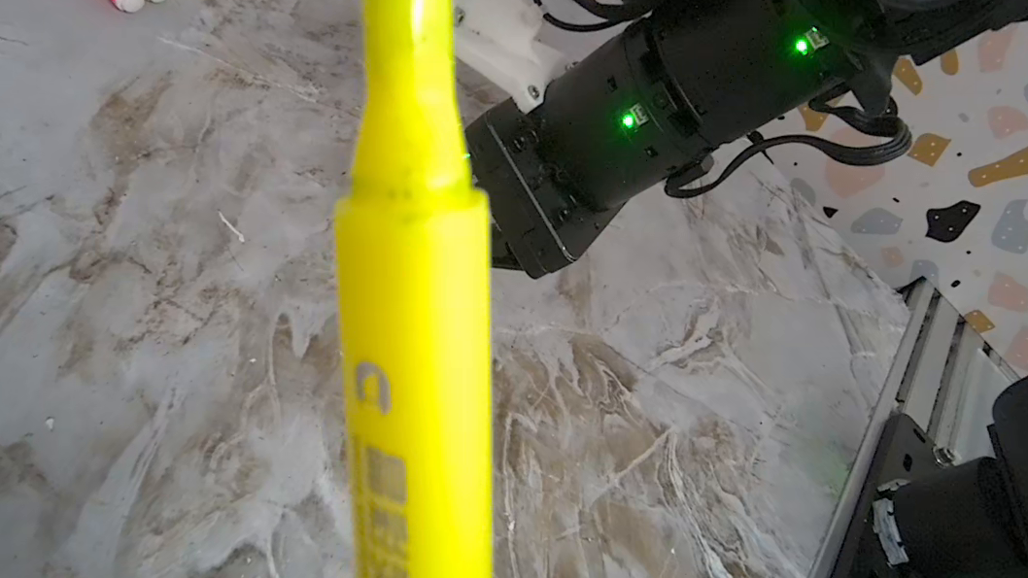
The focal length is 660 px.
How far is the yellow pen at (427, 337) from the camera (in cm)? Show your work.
Physical span ~ 1.3 cm
Edge pixels: (341, 338), (489, 337)
Span in pixels = sqrt((489 - 341)**2 + (338 - 337)**2) = 148 px
Depth = focal length * physical span / span in pixels = 660 * 1.3 / 148 = 5.8 cm
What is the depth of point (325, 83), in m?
0.391
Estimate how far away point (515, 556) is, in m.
0.285
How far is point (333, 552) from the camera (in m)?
0.253
